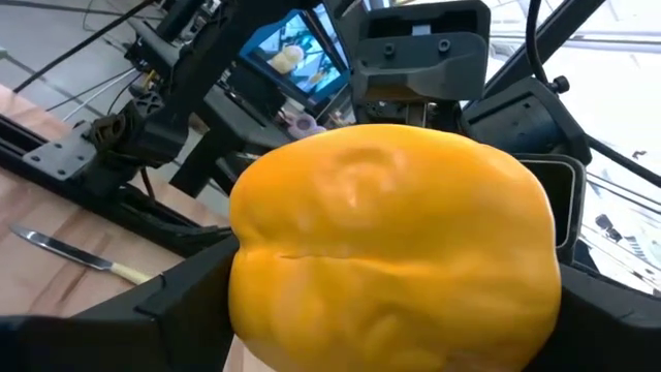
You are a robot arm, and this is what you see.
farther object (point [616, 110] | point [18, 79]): point [616, 110]
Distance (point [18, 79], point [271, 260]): 2815 mm
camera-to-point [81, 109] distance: 2276 mm
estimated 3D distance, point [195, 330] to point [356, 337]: 34 mm
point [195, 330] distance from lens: 71 mm
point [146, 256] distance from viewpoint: 453 mm
